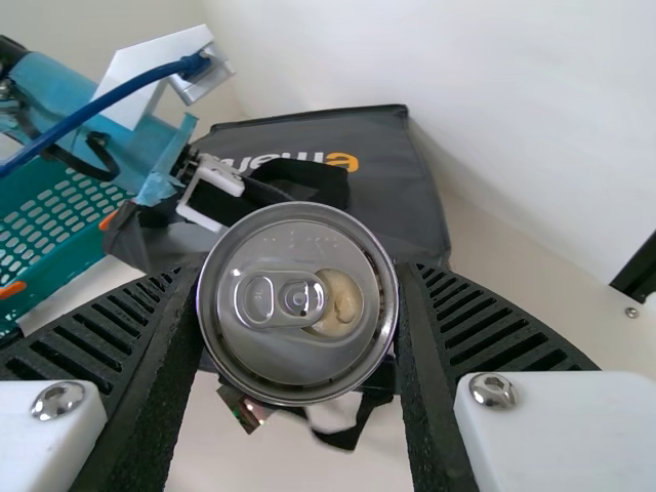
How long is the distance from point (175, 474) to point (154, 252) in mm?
292

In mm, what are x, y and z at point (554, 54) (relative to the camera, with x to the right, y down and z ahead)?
(212, -179, 375)

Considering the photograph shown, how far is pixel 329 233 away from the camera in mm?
111

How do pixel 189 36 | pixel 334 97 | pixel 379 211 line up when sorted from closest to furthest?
pixel 189 36 → pixel 379 211 → pixel 334 97

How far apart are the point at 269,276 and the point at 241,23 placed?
0.790 metres

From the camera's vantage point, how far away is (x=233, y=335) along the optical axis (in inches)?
4.18

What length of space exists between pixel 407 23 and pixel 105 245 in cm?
41.6

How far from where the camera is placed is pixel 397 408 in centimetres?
45.4

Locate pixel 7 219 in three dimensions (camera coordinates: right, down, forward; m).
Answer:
(-0.587, -0.047, 0.728)

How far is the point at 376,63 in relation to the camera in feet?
1.846

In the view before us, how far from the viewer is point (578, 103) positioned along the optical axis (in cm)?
38.6

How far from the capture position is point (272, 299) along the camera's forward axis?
105 millimetres

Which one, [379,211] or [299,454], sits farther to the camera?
[299,454]

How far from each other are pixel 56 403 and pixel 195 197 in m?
0.229

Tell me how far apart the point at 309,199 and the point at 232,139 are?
23.6 cm

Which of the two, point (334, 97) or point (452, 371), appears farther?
point (334, 97)

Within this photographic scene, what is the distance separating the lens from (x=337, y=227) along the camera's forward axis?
112 mm

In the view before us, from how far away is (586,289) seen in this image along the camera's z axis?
0.500 meters

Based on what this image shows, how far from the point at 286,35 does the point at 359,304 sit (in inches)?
26.82

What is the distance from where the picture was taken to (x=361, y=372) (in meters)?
0.105

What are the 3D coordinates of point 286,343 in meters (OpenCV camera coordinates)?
(-0.011, 0.026, 0.105)

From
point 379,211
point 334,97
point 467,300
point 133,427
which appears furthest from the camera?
point 334,97

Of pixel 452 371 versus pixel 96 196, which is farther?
pixel 96 196
